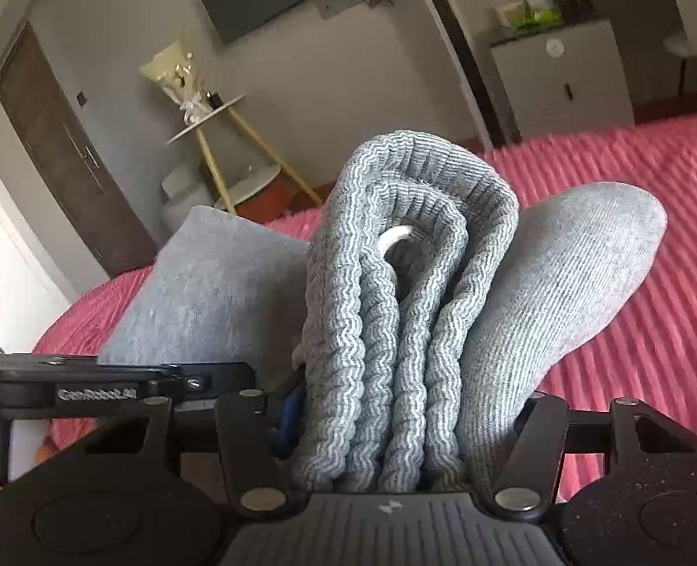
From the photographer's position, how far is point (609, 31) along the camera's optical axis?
2.976ft

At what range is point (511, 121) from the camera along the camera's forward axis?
1339 mm

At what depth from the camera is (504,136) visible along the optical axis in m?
1.427

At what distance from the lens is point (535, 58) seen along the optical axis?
1057mm

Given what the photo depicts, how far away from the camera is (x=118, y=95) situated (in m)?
2.154

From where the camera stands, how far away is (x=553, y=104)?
112.9 centimetres

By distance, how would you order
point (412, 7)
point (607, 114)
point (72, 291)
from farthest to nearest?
point (72, 291), point (412, 7), point (607, 114)

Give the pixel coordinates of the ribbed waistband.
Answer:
(414,297)

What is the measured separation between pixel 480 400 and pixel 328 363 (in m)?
0.034

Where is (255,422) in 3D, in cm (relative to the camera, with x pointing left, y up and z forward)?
(1.9, -2.8, 8.3)

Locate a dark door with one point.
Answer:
[66, 151]

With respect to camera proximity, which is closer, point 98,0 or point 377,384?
point 377,384

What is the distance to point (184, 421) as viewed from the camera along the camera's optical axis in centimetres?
8.6

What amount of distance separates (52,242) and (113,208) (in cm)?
79.0

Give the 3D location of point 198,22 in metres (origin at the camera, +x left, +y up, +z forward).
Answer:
(0.753, 1.233, 1.721)

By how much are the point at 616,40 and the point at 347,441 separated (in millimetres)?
1419

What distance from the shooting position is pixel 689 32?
72.6cm

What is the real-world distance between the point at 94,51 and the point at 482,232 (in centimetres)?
282.7

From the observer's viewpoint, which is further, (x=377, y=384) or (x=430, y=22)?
(x=430, y=22)
